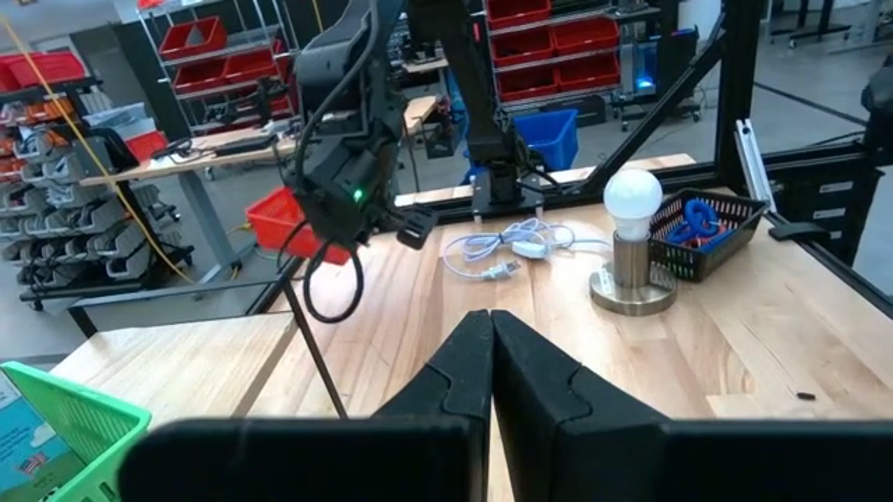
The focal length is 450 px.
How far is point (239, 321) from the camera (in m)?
0.37
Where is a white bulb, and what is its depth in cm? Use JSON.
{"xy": [634, 194], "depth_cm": 47.0}
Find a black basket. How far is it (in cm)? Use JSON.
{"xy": [692, 264], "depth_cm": 52.1}
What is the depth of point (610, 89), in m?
4.10
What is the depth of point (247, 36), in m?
4.61
